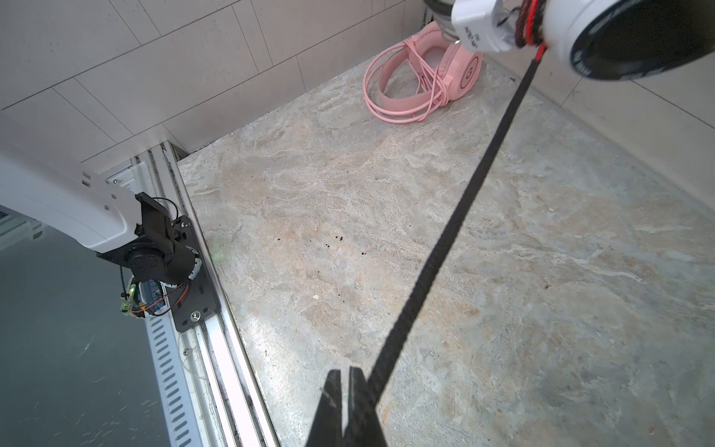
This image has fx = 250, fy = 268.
<question>So how far away from us is pixel <78, 218> in this picture? Reply in plain English.</question>
<answer>It's 25.3 cm away.</answer>
<question>Estimate depth: pixel <410, 241>. Reply in plain English.</question>
<answer>It's 42.3 cm away.</answer>
<question>Could you estimate how far pixel <423, 198> is from the camera? Reply in plain English.</question>
<answer>I'd say 45.2 cm.</answer>
<question>is pixel <47, 364> behind pixel <477, 96> depth-wise
(Y/N)</question>
<answer>N</answer>
<question>How far from the camera would you say pixel <161, 337> is? Reply in plain English.</question>
<answer>About 40.3 cm.</answer>
<question>How long would a straight line from pixel <423, 198> to pixel <477, 96> be? Reply in plain English.</question>
<answer>I'd say 26.9 cm.</answer>
